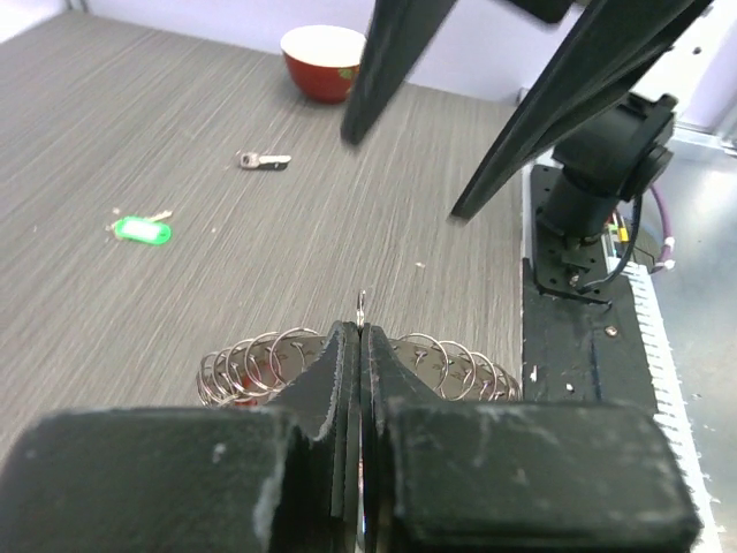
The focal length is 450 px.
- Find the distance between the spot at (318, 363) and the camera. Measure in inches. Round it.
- The camera is 4 in from the spot at (318, 363).
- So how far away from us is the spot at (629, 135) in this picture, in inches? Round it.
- Around 14 in.
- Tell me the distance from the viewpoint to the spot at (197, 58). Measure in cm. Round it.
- Looks like 63 cm.
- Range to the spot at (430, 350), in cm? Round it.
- Looks like 35 cm.
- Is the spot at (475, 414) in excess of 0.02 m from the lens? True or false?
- True
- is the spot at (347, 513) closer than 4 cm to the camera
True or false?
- False
